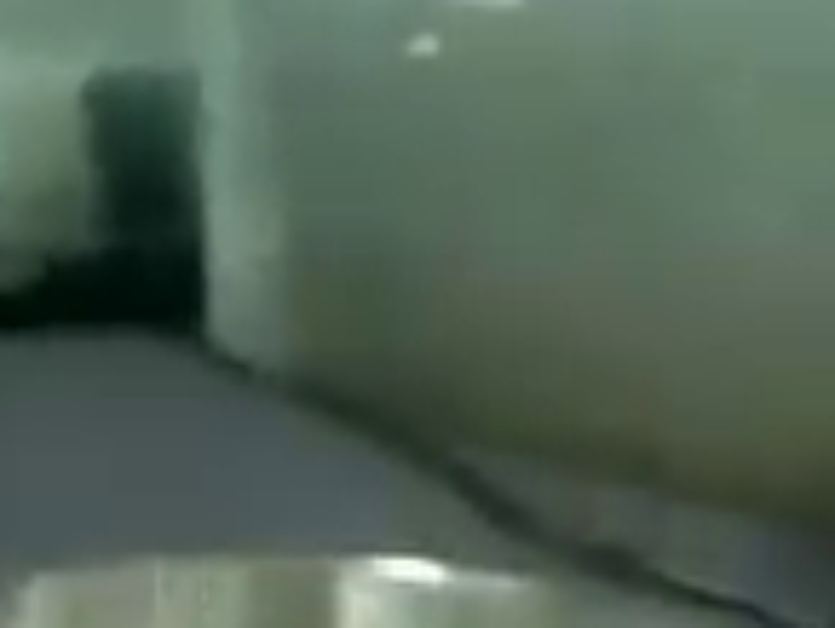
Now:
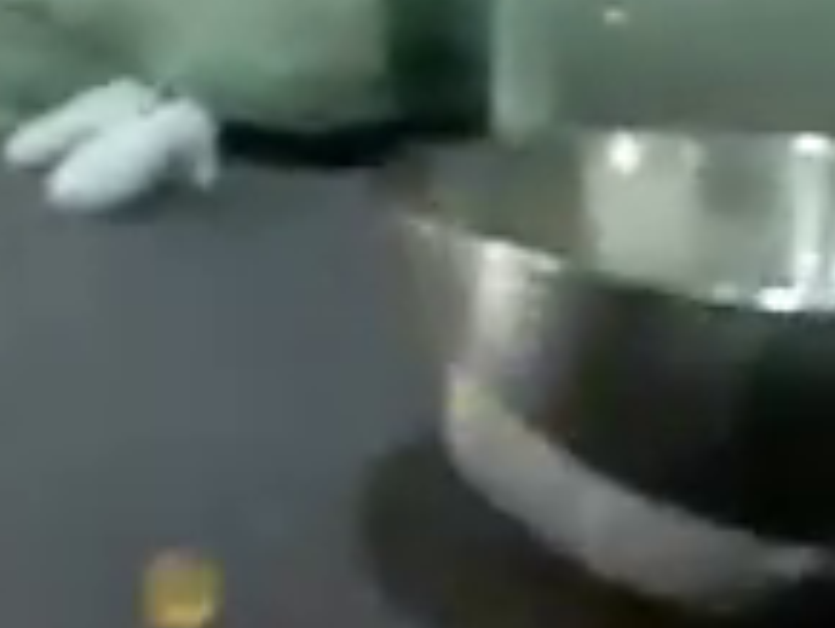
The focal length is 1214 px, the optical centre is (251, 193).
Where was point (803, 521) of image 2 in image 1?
moved
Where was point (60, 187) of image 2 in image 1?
out of view
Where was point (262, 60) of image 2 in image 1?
out of view
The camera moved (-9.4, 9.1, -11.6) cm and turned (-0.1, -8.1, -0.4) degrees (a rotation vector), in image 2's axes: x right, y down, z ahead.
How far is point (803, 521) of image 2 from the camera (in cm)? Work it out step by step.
Match in image 1: it moved, so can't triangulate
Estimated depth ≈ 18.3 cm
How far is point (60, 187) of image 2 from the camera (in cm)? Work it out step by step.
Match in image 1: out of view, so can't triangulate
Estimated depth ≈ 63.1 cm
